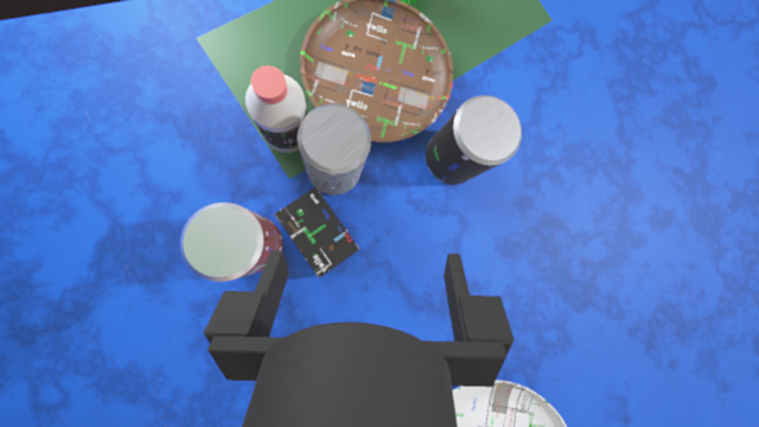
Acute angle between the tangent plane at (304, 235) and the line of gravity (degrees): 90°
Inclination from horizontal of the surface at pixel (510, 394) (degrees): 18°
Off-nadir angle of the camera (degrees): 10°
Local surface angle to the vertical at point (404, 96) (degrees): 90°
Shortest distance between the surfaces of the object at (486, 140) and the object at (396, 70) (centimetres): 1.3 centimeters
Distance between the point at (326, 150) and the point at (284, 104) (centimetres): 6.7 centimeters
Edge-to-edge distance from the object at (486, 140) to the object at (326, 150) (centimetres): 8.7 centimeters
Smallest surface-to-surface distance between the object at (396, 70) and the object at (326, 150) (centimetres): 1.1 centimeters
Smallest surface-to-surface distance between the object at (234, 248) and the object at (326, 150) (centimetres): 6.5 centimeters
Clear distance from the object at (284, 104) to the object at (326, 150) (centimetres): 1.5 centimeters
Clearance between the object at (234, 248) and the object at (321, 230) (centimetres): 0.7 centimeters
